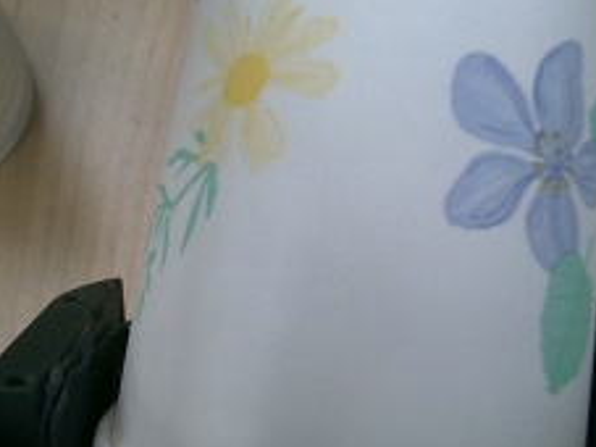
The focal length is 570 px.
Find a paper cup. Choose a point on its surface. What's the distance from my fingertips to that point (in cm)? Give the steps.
Where the fingertips would meet: pixel (310, 320), depth ≈ 11.2 cm
Paper cup: pixel (342, 432), depth ≈ 6.1 cm
Ahead = object depth − fingertip depth = 6.1 − 11.2 = -5.1 cm
Right of the fingertips ≈ -0.1 cm
Down from the fingertips ≈ 1.1 cm
Straight-line distance = √(ahead² + right² + down²) = √((-5.1)² + (-0.1)² + 1.1²) = 5.2 cm
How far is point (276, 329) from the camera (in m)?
0.06
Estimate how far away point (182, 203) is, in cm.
7.0
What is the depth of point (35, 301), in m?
0.17
